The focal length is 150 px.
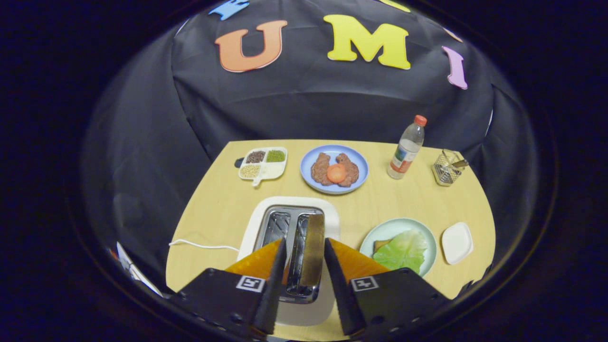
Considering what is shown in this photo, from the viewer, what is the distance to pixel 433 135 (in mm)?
612

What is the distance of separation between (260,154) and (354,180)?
1.093 feet

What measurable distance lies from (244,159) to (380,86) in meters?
0.639

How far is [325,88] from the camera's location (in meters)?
0.524

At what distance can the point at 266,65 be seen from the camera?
0.432 meters

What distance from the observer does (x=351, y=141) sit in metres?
0.592

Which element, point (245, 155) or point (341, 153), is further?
point (245, 155)

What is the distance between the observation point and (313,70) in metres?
0.463

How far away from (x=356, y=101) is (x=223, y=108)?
587mm

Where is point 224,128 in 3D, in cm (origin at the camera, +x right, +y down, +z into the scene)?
(-41.1, -25.5, 64.0)

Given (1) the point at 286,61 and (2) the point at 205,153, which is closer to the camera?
(1) the point at 286,61

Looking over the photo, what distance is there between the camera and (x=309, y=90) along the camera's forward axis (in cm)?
53.1

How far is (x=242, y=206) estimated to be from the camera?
1.263 ft

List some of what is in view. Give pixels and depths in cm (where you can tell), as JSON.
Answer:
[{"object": "white cable", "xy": [204, 245]}, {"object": "water bottle", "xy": [406, 149]}, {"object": "wire basket", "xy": [447, 167]}, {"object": "small white tray", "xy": [457, 242]}, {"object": "blue plate", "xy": [334, 151], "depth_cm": 52.1}, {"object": "pale green plate", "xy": [396, 227], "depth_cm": 30.3}]

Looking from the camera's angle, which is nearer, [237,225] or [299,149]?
[237,225]

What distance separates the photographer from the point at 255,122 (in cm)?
62.8

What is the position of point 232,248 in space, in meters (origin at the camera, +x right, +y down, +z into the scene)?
(-0.179, 0.202, 0.284)

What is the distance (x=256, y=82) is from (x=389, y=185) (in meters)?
0.659
